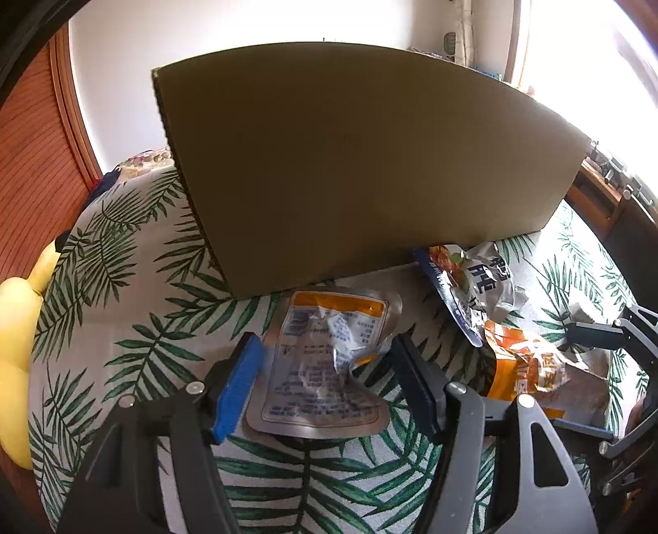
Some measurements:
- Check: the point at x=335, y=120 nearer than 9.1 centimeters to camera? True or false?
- true
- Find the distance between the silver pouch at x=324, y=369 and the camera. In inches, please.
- approximately 4.4 inches
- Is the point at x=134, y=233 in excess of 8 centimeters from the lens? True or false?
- true
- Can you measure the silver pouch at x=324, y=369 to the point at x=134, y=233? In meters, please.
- approximately 0.199 meters
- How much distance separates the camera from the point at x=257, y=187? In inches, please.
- approximately 3.3 inches
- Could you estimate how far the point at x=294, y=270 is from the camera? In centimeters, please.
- approximately 12.9 centimeters
